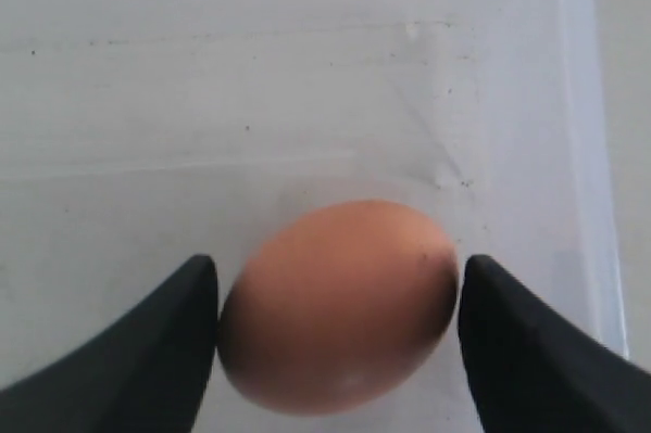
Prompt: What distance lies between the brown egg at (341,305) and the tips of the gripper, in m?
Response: about 0.017 m

